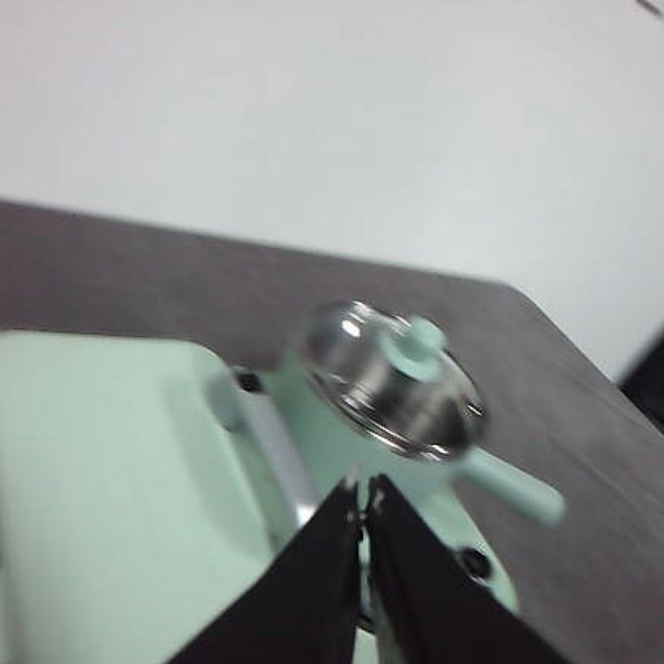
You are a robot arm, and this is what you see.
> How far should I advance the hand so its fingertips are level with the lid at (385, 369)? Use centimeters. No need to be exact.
34cm along the approach axis.
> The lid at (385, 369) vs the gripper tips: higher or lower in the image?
The lid at (385, 369) is higher in the image.
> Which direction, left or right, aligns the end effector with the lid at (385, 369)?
Right, that's it.
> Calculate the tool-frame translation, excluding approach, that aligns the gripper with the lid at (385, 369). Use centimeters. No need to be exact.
Shift 1cm right and 12cm down.
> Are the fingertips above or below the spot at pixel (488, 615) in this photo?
The fingertips appear above the spot at pixel (488, 615) in the photo.
